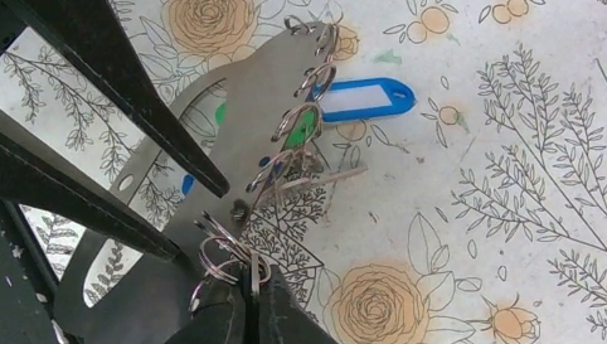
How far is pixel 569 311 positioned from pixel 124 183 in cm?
19.2

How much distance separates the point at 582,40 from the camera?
250mm

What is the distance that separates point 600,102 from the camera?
24.5 centimetres

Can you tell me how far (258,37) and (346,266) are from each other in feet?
0.350

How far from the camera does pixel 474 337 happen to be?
0.735ft

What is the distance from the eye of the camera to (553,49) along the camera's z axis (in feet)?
0.817

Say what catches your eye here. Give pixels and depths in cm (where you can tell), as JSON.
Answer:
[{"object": "small ring", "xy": [218, 256]}, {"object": "thin silvery key", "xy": [255, 270], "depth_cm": 13.5}]

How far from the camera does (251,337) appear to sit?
97 millimetres

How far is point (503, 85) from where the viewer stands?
0.245 m

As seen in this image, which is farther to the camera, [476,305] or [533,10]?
[533,10]

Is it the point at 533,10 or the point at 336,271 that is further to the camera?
the point at 533,10

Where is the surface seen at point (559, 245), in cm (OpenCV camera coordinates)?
(10.5, 3.1, 23.3)

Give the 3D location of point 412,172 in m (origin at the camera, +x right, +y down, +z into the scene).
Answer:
(0.045, 0.000, 0.235)

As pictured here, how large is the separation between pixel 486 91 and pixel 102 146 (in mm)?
167

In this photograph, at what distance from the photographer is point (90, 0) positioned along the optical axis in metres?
0.113

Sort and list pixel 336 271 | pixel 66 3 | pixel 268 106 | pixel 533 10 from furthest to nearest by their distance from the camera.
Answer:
pixel 533 10
pixel 336 271
pixel 268 106
pixel 66 3

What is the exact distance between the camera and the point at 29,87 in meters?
0.233

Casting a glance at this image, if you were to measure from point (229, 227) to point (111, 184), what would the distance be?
0.096 metres
